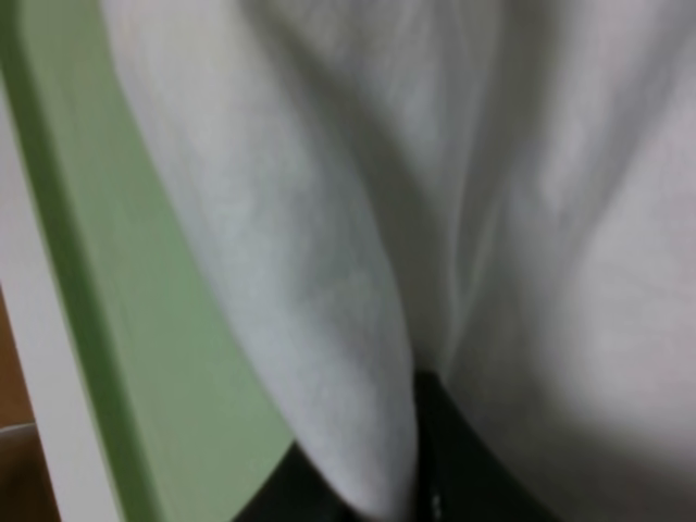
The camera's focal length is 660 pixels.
**Tell me how far into the scene the surface at (330, 501) sits, measured from the camera.
A. 8 centimetres
B. 3 centimetres
C. 1 centimetre
D. 5 centimetres**
A

